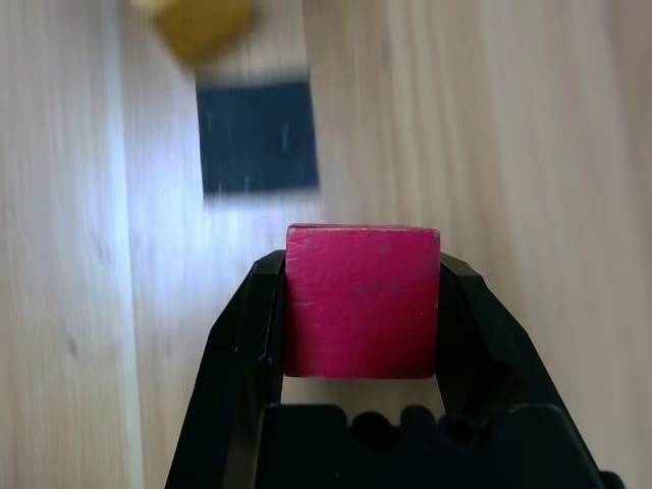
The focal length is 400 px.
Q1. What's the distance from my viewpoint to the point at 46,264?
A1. 0.161 metres.

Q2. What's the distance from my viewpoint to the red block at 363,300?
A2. 0.111 metres.

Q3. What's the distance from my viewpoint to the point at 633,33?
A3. 0.184 metres.

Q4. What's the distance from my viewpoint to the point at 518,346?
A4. 0.084 metres.

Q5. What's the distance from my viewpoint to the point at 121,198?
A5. 0.164 metres.

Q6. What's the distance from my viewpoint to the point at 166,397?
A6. 0.157 metres.

